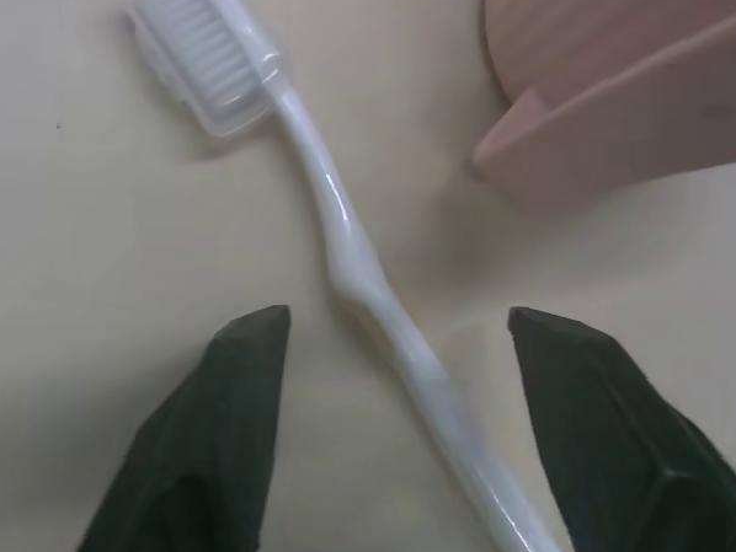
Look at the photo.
- the toothbrush at (346, 250) depth: 104 mm.
- camera depth of pixel (353, 344): 107 mm.
- real distance pixel (459, 176) to the toothbrush at (346, 250): 36 mm.
- depth reading for pixel (250, 119): 104 mm.
